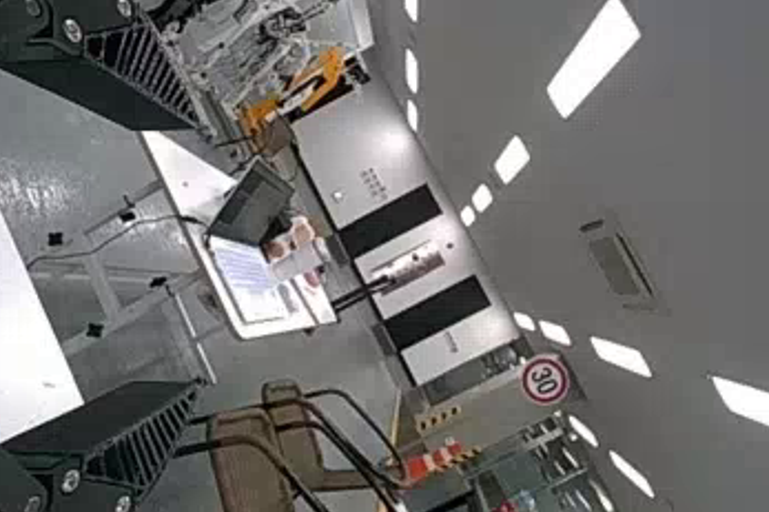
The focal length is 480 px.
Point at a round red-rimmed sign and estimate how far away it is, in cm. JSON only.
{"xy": [544, 373], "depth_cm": 463.5}
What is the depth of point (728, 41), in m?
2.037
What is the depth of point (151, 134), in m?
1.219
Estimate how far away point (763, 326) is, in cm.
275.7
